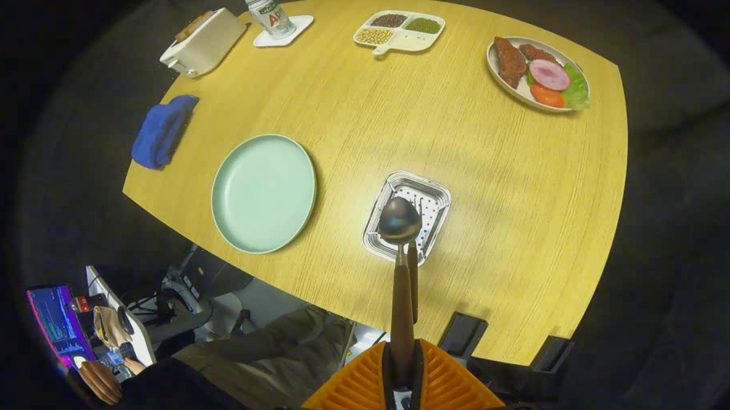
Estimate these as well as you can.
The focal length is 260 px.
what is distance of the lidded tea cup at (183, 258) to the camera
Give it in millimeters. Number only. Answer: no lidded tea cup visible
The spot at (268, 297) farther than the spot at (385, 310) by, in millimeters? Number only. Answer: 938
Please determine how far apart the spoon at (399, 219) and the spot at (365, 107) are. Give it in millimeters. Number only. Answer: 308
Tell me the distance from the camera to the spot at (243, 109). Give it in millimeters. Number only. Answer: 469
How distant is the spot at (546, 102) from the desk at (439, 119), in millimeters? Number only. Answer: 191
